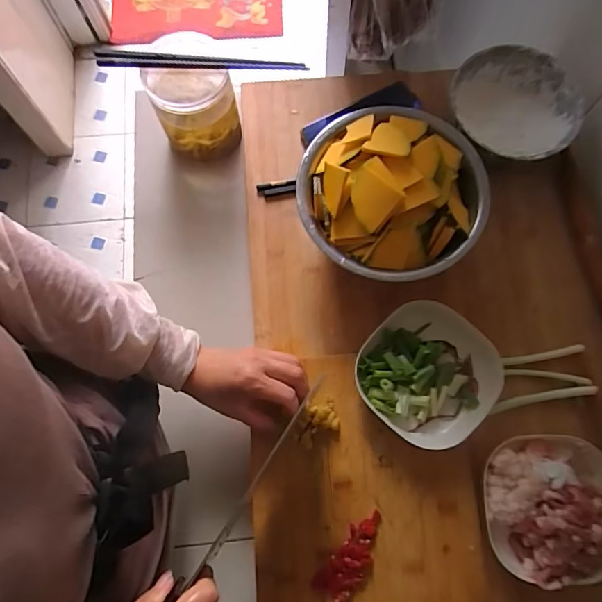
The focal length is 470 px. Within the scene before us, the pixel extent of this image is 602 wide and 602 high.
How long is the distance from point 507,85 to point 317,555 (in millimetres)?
641

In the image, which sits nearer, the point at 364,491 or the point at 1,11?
the point at 364,491

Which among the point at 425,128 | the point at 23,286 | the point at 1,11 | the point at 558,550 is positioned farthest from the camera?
the point at 1,11

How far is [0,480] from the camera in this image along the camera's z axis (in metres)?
0.23

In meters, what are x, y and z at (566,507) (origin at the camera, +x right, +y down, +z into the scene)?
(0.268, 0.208, 0.457)

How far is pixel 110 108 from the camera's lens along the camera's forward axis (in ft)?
5.20

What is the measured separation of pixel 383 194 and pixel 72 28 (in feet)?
5.16

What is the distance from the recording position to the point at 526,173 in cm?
57.3

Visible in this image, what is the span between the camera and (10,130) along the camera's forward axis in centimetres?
149.1

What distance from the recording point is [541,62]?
1.985 ft

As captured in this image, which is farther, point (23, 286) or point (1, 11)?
point (1, 11)

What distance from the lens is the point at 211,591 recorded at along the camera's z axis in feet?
1.15

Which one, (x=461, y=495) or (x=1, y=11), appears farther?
(x=1, y=11)

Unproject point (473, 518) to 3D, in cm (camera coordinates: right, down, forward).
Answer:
(18.7, 23.5, 49.3)

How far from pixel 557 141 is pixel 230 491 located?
1.885ft

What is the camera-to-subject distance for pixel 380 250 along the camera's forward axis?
0.50 m

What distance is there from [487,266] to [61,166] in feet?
4.73

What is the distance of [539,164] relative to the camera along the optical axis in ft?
1.85

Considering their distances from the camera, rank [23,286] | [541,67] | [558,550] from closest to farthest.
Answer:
[23,286] → [558,550] → [541,67]

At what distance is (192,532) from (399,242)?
388 millimetres

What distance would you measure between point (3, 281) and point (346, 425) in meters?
0.35

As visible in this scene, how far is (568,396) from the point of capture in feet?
1.71

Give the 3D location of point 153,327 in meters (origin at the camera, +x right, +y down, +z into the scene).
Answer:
(-0.137, 0.025, 0.441)
